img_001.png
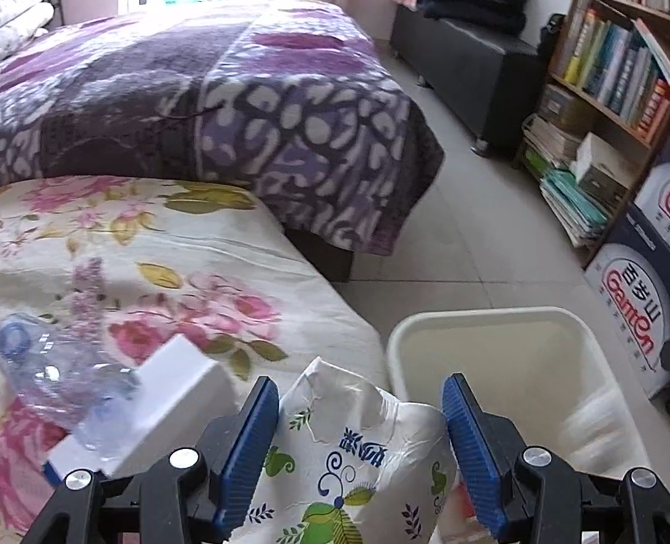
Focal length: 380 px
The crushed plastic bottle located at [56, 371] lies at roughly 18 centimeters from the camera.
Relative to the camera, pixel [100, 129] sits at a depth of 42 centimeters.
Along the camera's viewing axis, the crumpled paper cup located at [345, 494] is 9 centimeters out.
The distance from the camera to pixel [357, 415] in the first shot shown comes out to 10 centimeters.
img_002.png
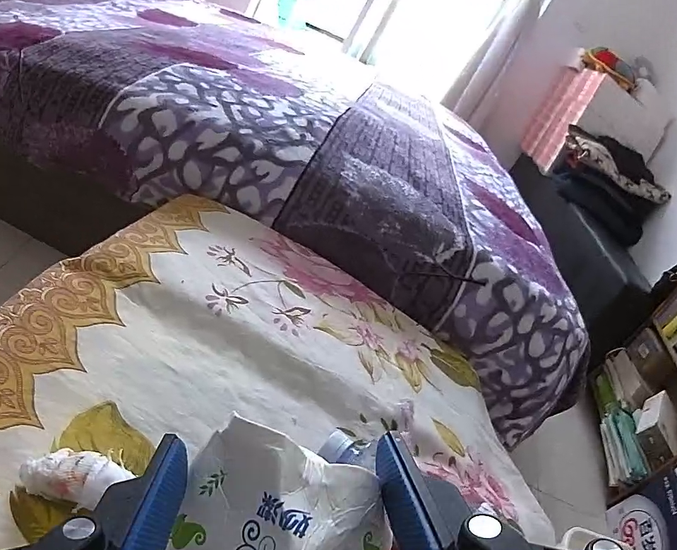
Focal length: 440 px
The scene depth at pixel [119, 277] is 37 centimeters.
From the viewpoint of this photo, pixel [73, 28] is 67 centimeters away.
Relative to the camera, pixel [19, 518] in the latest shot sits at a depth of 18 centimeters.
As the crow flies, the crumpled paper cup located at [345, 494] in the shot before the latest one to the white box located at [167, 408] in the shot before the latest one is 15 centimeters.
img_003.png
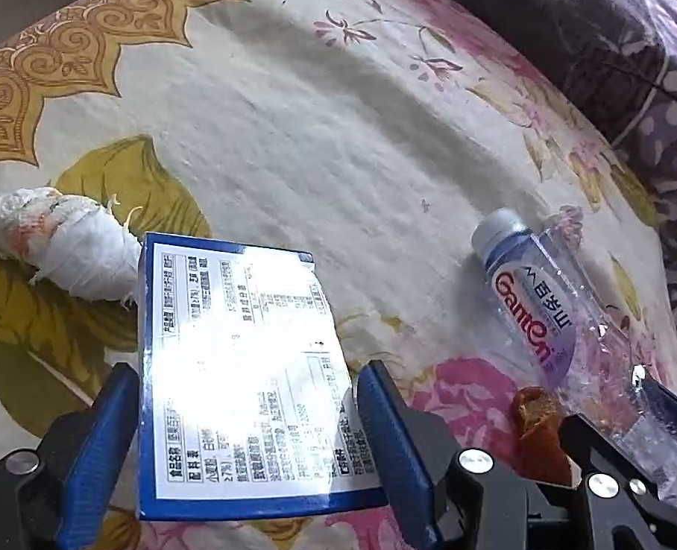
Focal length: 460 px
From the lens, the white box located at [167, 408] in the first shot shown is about 20 centimeters away.
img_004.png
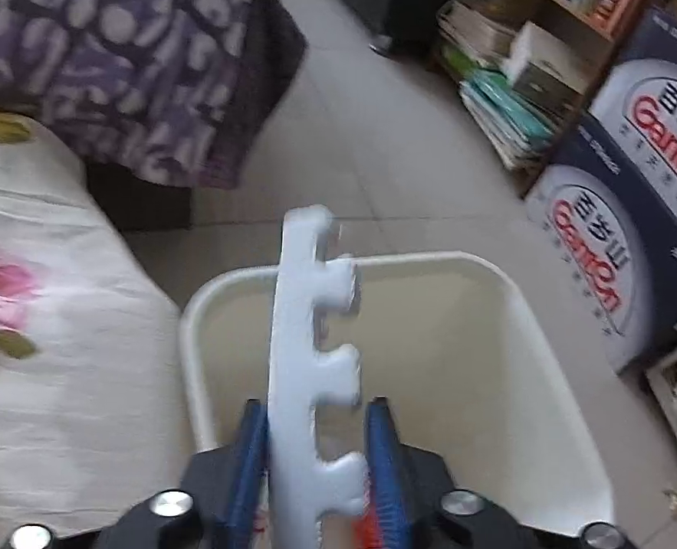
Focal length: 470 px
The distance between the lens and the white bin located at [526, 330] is 30 centimeters.
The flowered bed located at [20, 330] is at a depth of 21 centimeters.
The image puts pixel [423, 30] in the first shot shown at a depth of 149 centimeters.
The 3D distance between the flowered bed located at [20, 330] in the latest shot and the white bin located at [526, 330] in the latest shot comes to 31 centimeters.
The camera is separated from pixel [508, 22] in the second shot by 197 centimeters.
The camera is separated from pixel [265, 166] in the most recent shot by 73 centimeters.
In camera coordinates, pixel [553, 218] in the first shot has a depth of 95 centimeters.
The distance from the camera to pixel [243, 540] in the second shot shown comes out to 9 centimeters.
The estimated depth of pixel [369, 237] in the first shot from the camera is 52 centimeters.
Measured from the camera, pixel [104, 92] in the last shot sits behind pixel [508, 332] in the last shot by 5 centimeters.
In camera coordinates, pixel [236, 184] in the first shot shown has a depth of 48 centimeters.
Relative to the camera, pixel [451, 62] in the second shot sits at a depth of 227 centimeters.
